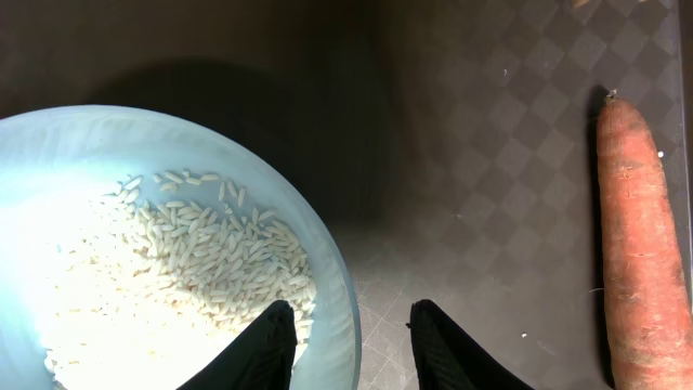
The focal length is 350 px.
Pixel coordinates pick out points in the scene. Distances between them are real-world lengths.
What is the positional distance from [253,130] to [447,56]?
0.076 metres

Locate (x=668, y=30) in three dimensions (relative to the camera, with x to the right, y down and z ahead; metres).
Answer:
(0.124, -0.064, 0.135)

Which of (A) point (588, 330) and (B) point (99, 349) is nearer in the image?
(B) point (99, 349)

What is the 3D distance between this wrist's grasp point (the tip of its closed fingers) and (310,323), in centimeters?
3.6

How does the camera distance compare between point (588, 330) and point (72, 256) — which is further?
point (588, 330)

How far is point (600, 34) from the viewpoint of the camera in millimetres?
133

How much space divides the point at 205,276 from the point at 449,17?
0.128 metres

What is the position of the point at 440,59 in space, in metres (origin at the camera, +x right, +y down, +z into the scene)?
(0.034, -0.051, 0.129)

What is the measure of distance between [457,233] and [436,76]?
0.198 ft

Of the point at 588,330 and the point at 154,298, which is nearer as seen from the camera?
the point at 154,298

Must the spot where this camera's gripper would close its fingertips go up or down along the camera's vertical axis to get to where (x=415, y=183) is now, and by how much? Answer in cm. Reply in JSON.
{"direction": "up", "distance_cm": 3.8}

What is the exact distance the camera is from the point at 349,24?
12.5 cm

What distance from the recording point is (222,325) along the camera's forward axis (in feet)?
0.410

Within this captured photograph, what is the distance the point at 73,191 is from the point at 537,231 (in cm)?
17.0

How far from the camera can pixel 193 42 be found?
4.79 inches

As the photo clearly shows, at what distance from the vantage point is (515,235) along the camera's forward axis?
140 millimetres

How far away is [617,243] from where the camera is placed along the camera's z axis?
0.132 metres

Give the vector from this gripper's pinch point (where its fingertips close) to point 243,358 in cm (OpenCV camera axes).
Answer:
(-1.9, -0.3, -2.9)

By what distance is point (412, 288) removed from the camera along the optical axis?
0.139m

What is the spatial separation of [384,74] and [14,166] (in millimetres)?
118

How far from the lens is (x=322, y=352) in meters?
0.122

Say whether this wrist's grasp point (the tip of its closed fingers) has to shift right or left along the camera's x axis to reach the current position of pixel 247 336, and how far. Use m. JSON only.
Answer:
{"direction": "left", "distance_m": 0.020}

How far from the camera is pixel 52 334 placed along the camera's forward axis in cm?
12.0

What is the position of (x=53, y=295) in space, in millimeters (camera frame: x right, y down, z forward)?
(-101, 34, 119)

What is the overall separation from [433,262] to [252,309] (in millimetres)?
70
